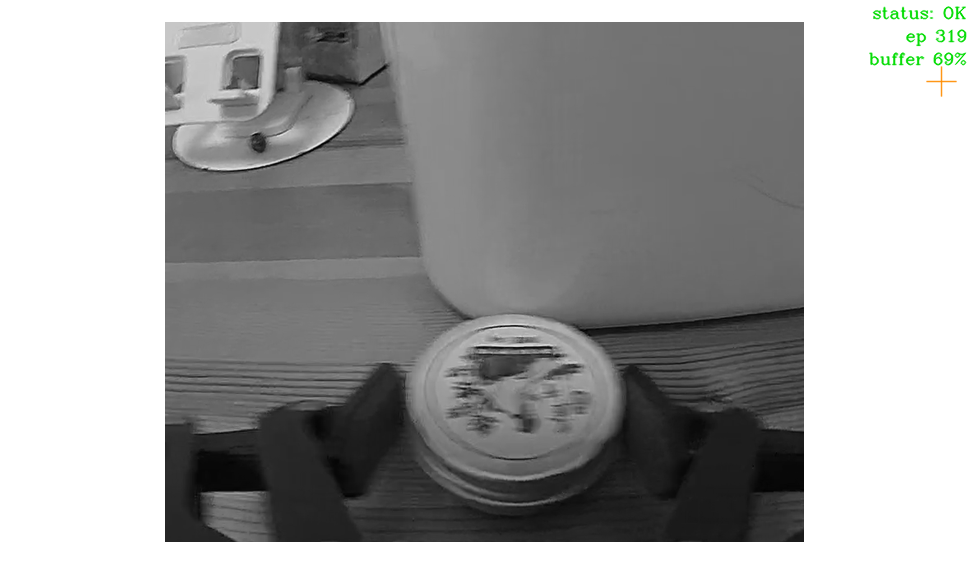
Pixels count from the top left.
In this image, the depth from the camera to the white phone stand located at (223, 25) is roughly 22.5 cm.
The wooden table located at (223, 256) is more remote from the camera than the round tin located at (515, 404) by 7.9 cm.
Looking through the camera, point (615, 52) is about 11.1 cm away.
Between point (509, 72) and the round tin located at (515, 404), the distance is 7.3 cm.
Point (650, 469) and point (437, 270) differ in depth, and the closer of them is point (650, 469).
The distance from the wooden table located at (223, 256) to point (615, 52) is 16.7 cm.
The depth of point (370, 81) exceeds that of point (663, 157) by 20.1 cm.
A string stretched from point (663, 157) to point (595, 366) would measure 5.2 cm.
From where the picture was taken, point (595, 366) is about 14.6 cm away.
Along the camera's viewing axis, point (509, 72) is 11.6 cm out.
